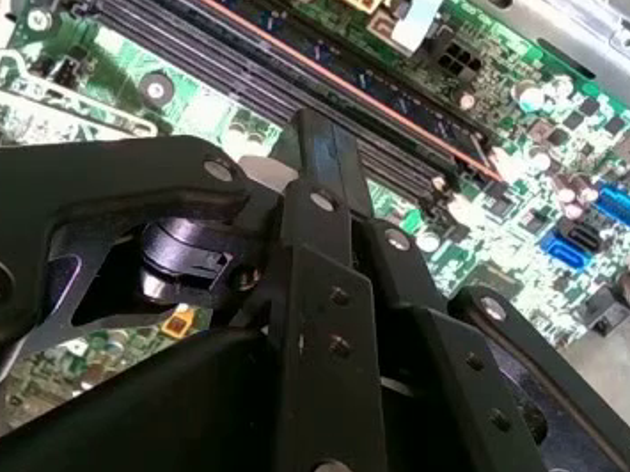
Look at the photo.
The point at (409, 31) is how far from the camera? Reply in plain English.
=> From where the picture was taken, the point at (409, 31) is about 203 mm away.
Of the two, the point at (355, 22) and the point at (66, 302), which is closest to the camera? Reply in plain English.
=> When the point at (355, 22) and the point at (66, 302) are compared by distance to the camera, the closer is the point at (66, 302).
The point at (380, 180) closer than 100 mm to the lens? (Y/N)
=> N.
How far does the camera sit from the point at (284, 18)? Reply in plain English.
=> Measured from the camera, the point at (284, 18) is 208 mm away.
How far do you reckon the point at (144, 448) is from the point at (284, 18)? Reply in plain English.
=> The actual distance between the point at (144, 448) and the point at (284, 18) is close to 165 mm.
